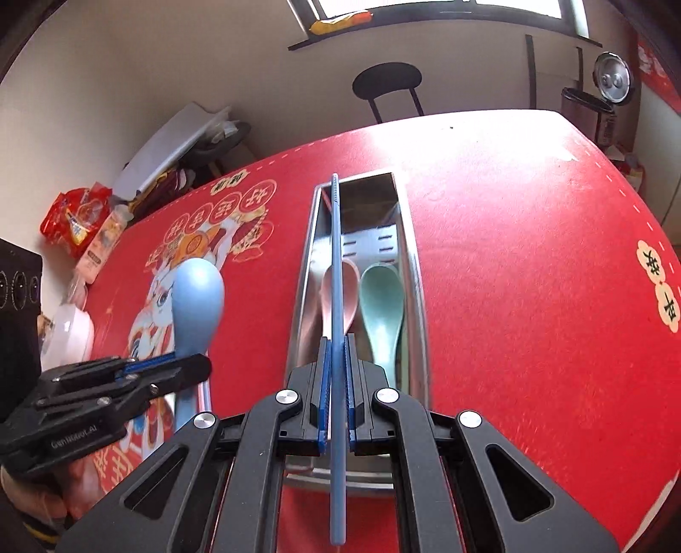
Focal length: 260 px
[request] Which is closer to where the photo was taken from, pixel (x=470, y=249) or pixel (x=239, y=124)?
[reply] I'd say pixel (x=470, y=249).
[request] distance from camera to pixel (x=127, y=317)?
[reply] It's roughly 37 cm from the lens.
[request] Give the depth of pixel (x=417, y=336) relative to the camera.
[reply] I'd say 16 cm.
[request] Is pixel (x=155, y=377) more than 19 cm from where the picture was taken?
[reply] no
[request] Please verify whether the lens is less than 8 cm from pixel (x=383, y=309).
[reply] no
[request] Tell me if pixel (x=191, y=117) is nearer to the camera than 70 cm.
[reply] no
